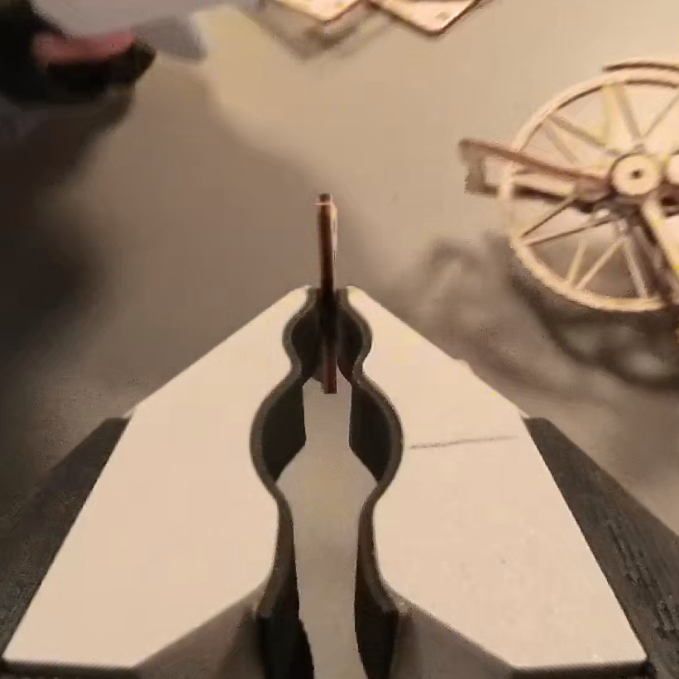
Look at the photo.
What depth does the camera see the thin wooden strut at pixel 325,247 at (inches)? 6.0in.
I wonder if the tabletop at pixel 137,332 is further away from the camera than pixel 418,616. Yes.
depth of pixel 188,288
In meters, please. 0.210m.
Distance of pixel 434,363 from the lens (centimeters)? 10.8cm.
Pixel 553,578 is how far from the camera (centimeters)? 7.3cm.
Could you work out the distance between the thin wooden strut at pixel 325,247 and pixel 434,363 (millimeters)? 54mm.
